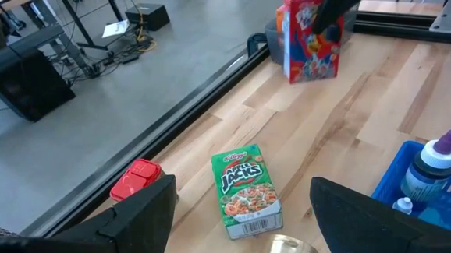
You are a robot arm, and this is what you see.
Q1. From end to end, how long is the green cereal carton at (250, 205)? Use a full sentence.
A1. The object referred to as the green cereal carton at (250, 205) is roughly 5.0 inches long.

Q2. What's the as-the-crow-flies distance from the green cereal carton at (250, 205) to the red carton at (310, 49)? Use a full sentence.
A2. The green cereal carton at (250, 205) and the red carton at (310, 49) sit about 9.0 inches from each other.

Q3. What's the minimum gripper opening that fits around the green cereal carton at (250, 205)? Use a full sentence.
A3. From the image, the width of the green cereal carton at (250, 205) is estimated at 2.9 inches.

